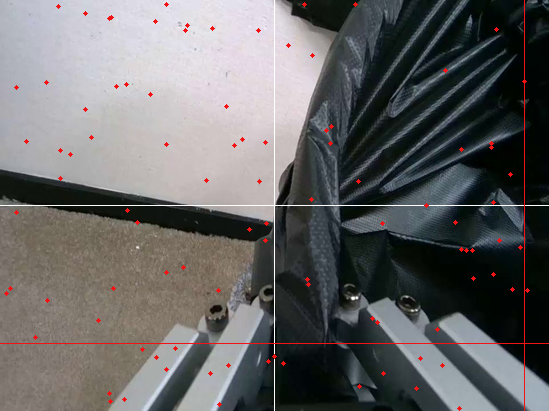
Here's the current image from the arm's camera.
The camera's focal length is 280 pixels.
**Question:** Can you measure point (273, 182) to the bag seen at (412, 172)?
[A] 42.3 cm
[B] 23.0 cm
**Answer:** [A]

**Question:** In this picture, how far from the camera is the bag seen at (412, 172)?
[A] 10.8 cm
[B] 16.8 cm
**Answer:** [B]

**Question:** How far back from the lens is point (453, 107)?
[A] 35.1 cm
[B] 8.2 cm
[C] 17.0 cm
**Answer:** [C]

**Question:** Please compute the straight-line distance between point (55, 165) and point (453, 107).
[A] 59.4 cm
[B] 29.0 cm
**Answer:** [A]

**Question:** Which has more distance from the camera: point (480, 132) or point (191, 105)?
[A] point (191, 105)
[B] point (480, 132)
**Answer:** [A]

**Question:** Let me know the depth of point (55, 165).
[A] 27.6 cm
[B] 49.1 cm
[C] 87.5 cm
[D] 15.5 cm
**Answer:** [B]

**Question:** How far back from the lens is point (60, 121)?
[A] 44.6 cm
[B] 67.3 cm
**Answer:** [A]

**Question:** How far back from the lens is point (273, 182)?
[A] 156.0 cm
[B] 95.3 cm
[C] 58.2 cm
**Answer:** [C]

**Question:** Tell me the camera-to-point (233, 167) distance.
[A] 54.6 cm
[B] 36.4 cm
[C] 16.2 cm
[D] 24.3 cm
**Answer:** [A]

